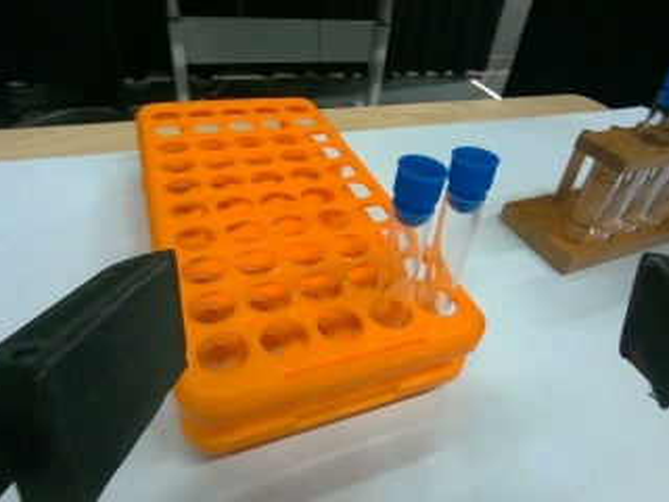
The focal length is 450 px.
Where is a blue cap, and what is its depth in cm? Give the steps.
Position in the image: (419, 183)
Endpoints: (412, 225), (424, 157)
Apparent span = sqrt((424 - 412)^2 + (225 - 157)^2) = 69 px
Physical span ≈ 2.2 cm
Distance = focal length * physical span / apparent span = 450 * 2.2 / 69 = 14.3 cm
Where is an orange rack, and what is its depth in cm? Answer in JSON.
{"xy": [268, 203], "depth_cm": 24.3}
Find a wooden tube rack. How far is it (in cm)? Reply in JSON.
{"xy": [548, 218], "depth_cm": 32.3}
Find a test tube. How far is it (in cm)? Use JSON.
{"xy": [475, 162], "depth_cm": 15.3}
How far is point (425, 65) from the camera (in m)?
2.430
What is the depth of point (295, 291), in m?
0.188
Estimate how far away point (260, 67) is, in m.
2.105
